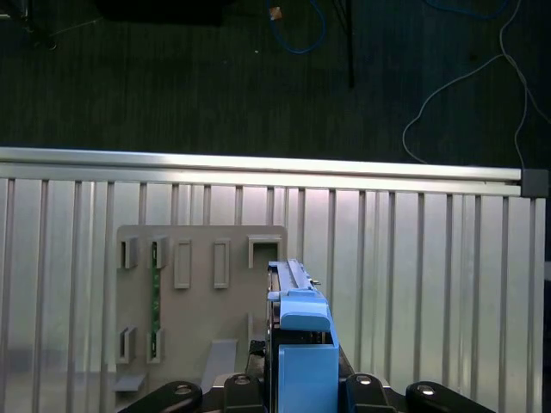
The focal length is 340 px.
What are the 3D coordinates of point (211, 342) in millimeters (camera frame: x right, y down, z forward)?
(-79, 161, 414)

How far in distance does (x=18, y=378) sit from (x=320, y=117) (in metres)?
1.127

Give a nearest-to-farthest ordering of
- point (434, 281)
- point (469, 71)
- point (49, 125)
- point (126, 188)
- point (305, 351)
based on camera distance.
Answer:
point (305, 351) → point (126, 188) → point (434, 281) → point (49, 125) → point (469, 71)

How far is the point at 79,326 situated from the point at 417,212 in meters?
0.451

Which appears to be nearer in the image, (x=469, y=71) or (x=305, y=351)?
(x=305, y=351)

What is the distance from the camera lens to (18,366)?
0.407 metres

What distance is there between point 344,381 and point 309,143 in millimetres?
1194

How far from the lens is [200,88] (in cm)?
123.5

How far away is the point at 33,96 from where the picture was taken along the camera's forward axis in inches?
46.94

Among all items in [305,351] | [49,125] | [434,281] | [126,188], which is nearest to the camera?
[305,351]

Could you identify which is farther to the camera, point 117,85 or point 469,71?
point 469,71

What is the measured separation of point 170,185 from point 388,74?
3.758ft

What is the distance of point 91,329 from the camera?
41.4cm

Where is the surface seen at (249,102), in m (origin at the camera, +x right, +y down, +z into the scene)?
(-0.098, -0.396, 1.248)

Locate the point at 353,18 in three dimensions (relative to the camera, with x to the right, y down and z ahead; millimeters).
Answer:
(294, -732, 1284)

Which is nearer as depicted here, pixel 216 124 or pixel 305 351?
pixel 305 351

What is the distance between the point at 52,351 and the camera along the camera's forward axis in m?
0.411

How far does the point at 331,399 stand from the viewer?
0.112 metres

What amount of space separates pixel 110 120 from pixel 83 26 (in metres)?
0.357

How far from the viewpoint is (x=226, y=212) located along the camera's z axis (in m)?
0.428

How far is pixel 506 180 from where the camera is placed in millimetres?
457

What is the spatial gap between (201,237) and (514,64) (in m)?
1.516

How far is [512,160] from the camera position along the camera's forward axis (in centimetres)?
132.9
